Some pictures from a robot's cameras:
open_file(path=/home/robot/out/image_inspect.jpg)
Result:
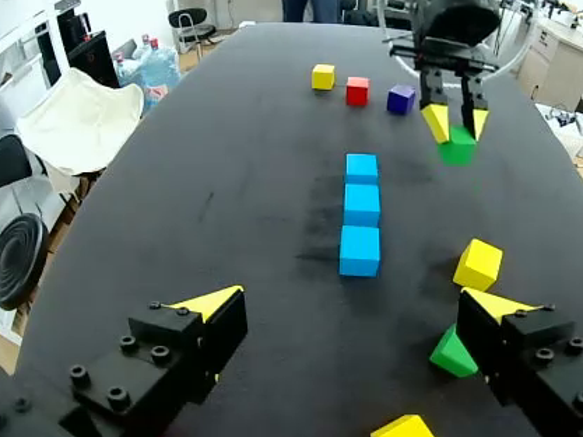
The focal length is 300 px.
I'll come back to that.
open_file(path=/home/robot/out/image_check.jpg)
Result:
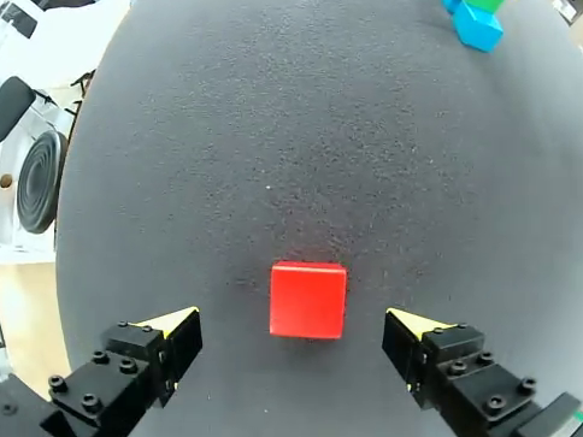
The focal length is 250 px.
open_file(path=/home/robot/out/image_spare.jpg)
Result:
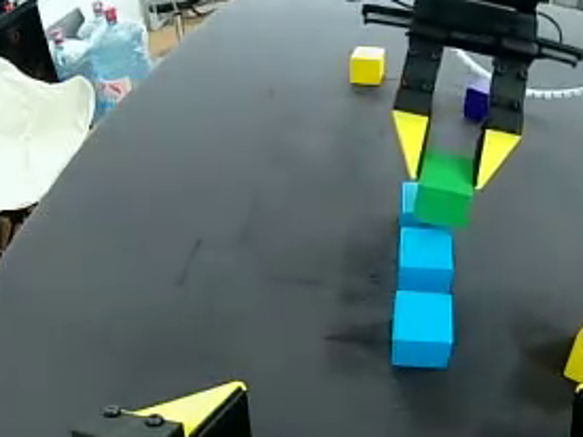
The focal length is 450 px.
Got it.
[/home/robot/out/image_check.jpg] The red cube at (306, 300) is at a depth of 4.0 inches.
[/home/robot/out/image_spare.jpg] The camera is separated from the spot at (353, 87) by 17.4 inches.
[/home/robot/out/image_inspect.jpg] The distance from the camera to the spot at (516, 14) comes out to 53.1 inches.
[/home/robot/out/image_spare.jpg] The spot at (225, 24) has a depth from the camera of 24.3 inches.
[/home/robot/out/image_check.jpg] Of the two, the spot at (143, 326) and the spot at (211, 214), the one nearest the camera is the spot at (143, 326).
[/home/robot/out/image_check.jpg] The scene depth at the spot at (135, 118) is 5.9 inches.
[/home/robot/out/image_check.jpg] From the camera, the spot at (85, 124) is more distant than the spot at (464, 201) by 1.2 inches.
